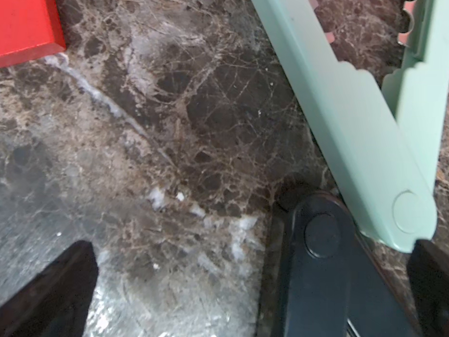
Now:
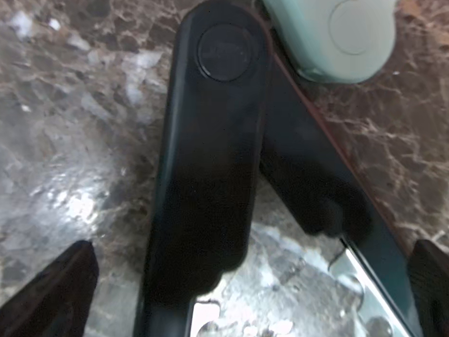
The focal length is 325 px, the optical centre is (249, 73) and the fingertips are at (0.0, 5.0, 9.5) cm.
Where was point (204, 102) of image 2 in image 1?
[310, 275]
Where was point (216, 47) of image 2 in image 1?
[317, 233]
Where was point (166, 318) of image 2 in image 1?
out of view
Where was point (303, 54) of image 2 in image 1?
[372, 230]
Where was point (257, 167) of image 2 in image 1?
[347, 324]
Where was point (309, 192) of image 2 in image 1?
out of view
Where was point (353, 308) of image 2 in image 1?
out of view
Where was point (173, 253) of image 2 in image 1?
out of view
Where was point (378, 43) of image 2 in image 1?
[426, 225]
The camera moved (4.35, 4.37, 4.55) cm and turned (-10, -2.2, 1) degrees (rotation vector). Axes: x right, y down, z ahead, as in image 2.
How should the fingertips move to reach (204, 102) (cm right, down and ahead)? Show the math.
Same point in image 1: (310, 275)
Lens distortion: small
Corrected for the turn = (310, 275) rotated by (10, 2.2, -1) degrees = (320, 204)
Parallax in x = 320 - 204 = 116 px
Pixels from centre = 320 - 249 = 71 px
Depth = (focal length * move right - pixels from centre * move ahead) / parallax = (325 * 4.35 - 71 * 4.55) / 116 = (1413.75 - 323.05) / 116 = 1090.7 / 116 = 9.4 cm
Right of the camera = (x - centre x) * depth / focal length = (204 - 249) * 9.4 / 325 = -1.3 cm
Down from the camera = (y - centre y) * depth / focal length = (102 - 73) * 9.4 / 325 = 0.8 cm
Offset = (right, down, depth) - fingertips = (-1.3, 0.8, 9.4) - (0.0, 5.0, 9.5) = (-1.3, -4.2, -0.1) cm
Between the fingers? no
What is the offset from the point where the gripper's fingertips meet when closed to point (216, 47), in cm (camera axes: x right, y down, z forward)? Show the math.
Same point in image 1: (317, 233)
Lens distortion: small, but non-square pixels can throw off triangulation
Depth: about 9.5 cm
Right of the camera = (x - centre x) * depth / focal length = (216 - 249) * 9.5 / 325 = -1.0 cm
Down from the camera = (y - centre y) * depth / focal length = (47 - 73) * 9.5 / 325 = -0.8 cm
Offset = (right, down, depth) - fingertips = (-1.0, -0.8, 9.5) - (0.0, 5.0, 9.5) = (-1.0, -5.8, 0.0) cm
Between the fingers? no
